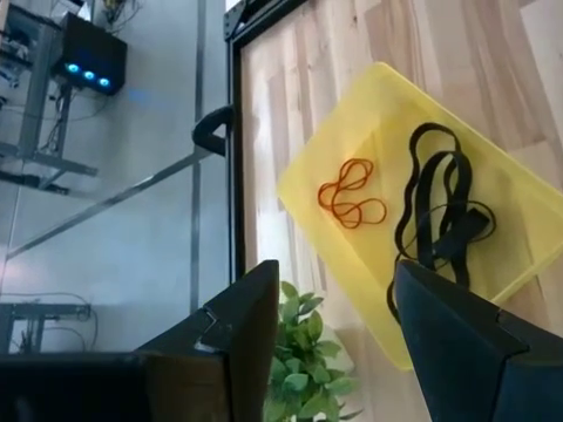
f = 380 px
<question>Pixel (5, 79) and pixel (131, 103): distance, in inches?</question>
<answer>45.1 in.</answer>
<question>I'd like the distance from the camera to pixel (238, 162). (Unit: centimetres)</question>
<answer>60.6 cm.</answer>
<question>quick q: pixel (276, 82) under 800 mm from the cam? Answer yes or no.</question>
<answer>Yes.</answer>
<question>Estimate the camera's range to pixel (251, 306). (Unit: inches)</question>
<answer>3.0 in.</answer>
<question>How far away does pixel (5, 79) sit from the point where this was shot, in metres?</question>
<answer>3.340 m.</answer>
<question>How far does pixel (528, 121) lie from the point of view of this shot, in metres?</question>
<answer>0.333 m.</answer>
